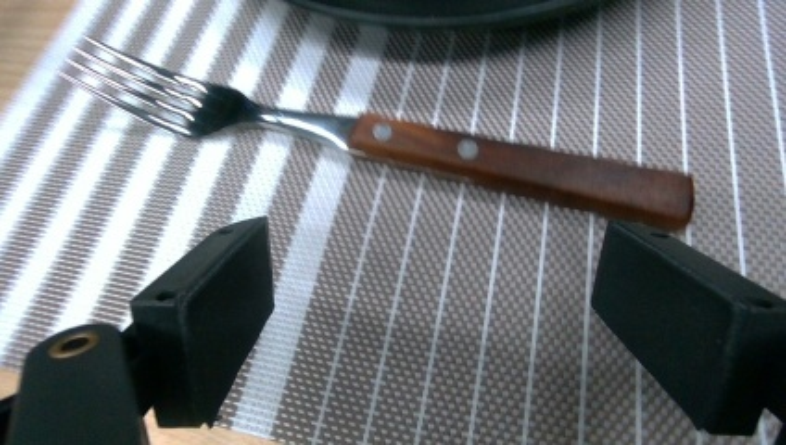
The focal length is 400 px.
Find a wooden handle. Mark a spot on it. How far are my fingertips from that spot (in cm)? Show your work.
Where the fingertips would meet: pixel (423, 253), depth ≈ 11.2 cm
Wooden handle: pixel (614, 190), depth ≈ 11.3 cm
Forward = object depth − fingertip depth = 11.3 − 11.2 = 0.1 cm
Right of the fingertips ≈ 5.4 cm
Down from the fingertips ≈ -1.8 cm
Straight-line distance = √(forward² + right² + down²) = √(0.1² + 5.4² + (-1.8)²) = 5.7 cm
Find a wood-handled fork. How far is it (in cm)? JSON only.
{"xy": [191, 106], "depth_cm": 15.1}
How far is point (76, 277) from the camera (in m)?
0.13
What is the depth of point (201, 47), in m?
0.16
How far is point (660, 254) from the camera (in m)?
0.07
